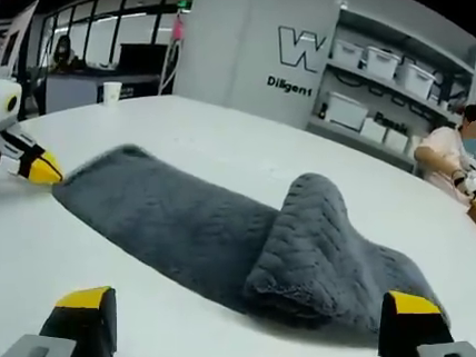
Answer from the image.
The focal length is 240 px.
1. How far away does the towel seen at x=151, y=210 sit from the point where this was shot in centimetres? Say it as you would aloud.
twenty-seven centimetres
2. Need depth of the spot at pixel x=412, y=26 from the camera. I need it in centimetres. Say it as you would aloud.
one hundred seventy-one centimetres
3. How far from the spot at pixel x=295, y=45 is the towel seen at x=151, y=210 in centimetres? Say it as you would aloud.
two hundred seventy centimetres
4. Which is closer: the spot at pixel x=102, y=50, the spot at pixel x=373, y=101?
the spot at pixel x=373, y=101
5. Need to know if the spot at pixel x=274, y=339 is further from the camera than the spot at pixel x=269, y=41.
no
6. how far away is the spot at pixel x=295, y=45 from the camera in this shot
I need it in centimetres. Say it as you would aloud.
two hundred thirty-three centimetres
